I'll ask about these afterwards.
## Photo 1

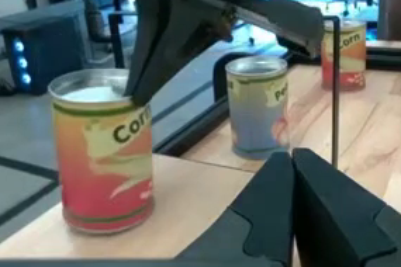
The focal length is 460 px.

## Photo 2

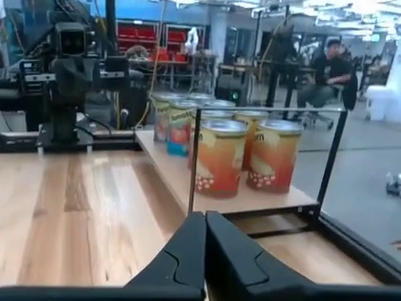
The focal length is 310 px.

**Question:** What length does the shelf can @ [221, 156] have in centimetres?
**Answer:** Roughly 11.1 cm.

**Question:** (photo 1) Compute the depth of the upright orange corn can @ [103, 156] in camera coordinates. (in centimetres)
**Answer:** The depth is 32.2 cm.

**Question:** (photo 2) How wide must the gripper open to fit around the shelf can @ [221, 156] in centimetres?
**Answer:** That'd be about 6.1 cm.

